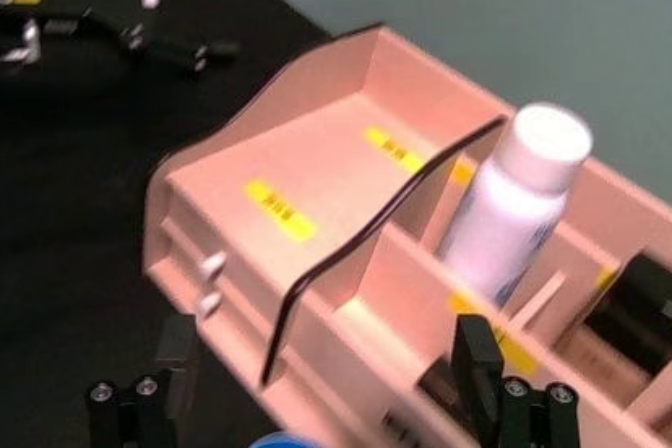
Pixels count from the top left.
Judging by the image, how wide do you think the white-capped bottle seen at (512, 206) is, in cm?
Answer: About 4.0 cm
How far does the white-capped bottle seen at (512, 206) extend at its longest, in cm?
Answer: About 9.6 cm
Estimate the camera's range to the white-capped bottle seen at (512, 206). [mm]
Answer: About 284 mm
